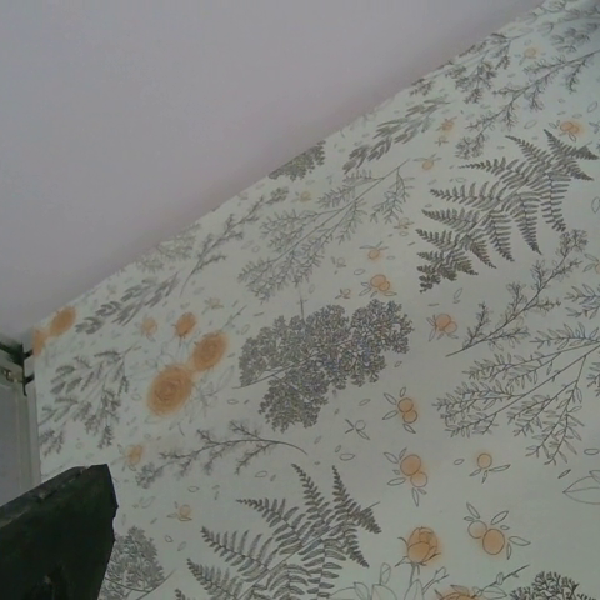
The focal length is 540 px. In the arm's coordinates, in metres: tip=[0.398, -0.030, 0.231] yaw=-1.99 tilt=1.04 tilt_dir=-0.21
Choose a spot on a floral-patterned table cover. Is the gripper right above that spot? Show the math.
Floral-patterned table cover: pixel (534, 290)
Going straight down, the gripper lands at: (513, 588)
Error right in the picture ≈ 0.039 m
Error up in the picture ≈ 0.168 m
Picture right, in the arm's axes = (cos(yaw), sin(yaw)) = (cos(-1.99), sin(-1.99)) = (-0.407, -0.913)
Picture up, in the arm's axes = (-sin(yaw), cos(yaw)) = (0.913, -0.407)
Move = error right × picture right + error up × picture up = 0.039 × (-0.407, -0.913) + 0.168 × (0.913, -0.407) = (0.138, -0.104) m
New position = tip + move = (0.398, -0.030) + (0.138, -0.104) = (0.536, -0.134) m
Length of the move = √(0.138² + (-0.104)²) = 0.173 m
Lined up (within 0.02 m)? 0.173 ≥ 0.02, so no
